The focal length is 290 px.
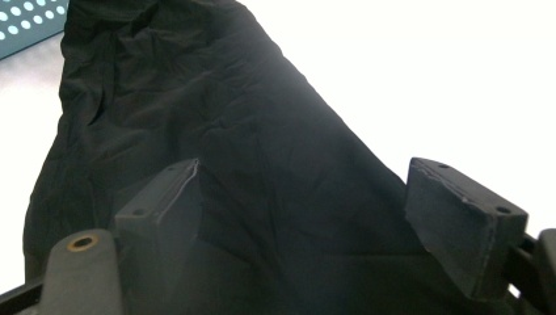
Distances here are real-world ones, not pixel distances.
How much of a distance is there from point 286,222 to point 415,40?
23.0cm

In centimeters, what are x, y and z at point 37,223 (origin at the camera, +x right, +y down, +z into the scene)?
(-15.9, 4.4, 18.7)

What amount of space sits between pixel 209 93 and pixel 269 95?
0.174 ft

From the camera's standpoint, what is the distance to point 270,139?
205 millimetres

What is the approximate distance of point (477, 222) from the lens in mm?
66

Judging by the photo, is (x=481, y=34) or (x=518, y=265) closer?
(x=518, y=265)

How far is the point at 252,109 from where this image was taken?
223 millimetres

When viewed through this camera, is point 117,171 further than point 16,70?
No

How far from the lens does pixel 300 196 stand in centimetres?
17.6

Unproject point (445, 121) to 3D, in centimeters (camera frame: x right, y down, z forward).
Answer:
(12.1, -2.6, 20.4)

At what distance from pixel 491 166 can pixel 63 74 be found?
37.9 centimetres

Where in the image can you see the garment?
(217,131)

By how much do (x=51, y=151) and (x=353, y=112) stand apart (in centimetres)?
24.2

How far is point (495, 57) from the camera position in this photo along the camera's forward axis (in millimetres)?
248

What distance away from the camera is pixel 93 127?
0.23 m

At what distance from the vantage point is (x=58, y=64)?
318 mm

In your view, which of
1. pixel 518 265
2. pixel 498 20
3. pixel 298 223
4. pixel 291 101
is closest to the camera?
pixel 518 265

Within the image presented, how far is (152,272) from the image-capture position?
6.9cm
